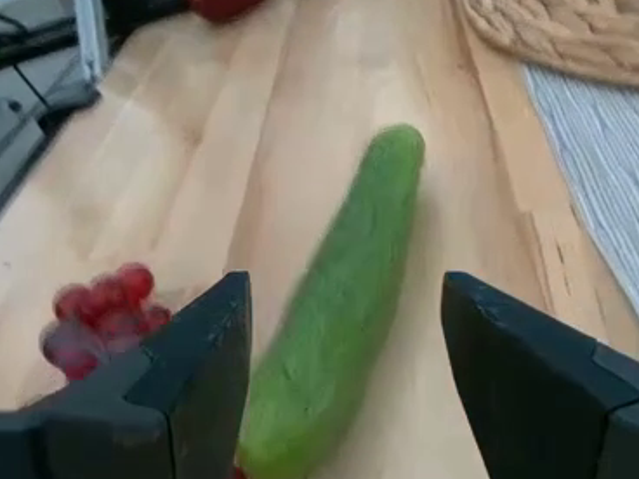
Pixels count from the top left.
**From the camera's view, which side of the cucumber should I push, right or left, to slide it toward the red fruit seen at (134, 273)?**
right

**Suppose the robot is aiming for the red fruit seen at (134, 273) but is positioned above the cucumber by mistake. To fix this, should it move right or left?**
left

